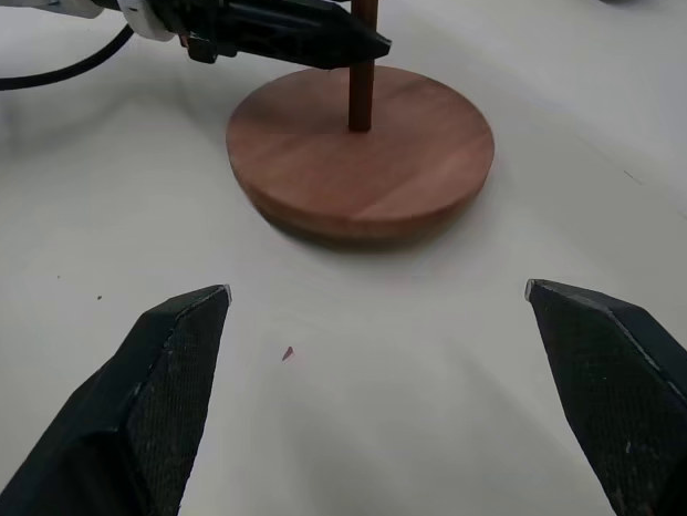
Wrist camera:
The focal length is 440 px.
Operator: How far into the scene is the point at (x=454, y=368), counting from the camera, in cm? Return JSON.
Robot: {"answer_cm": 18.0}
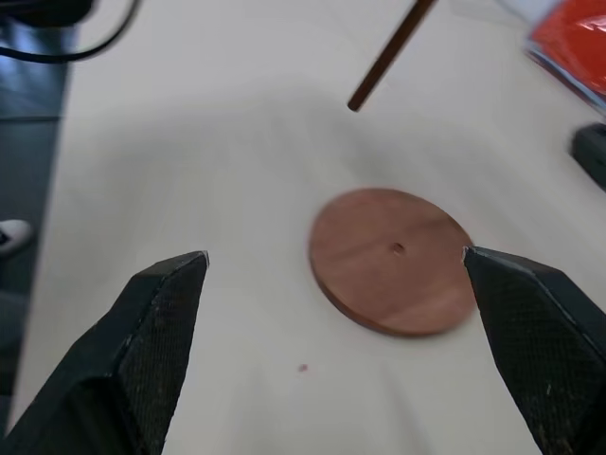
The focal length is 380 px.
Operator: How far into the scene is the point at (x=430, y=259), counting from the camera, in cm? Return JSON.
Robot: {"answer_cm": 29.3}
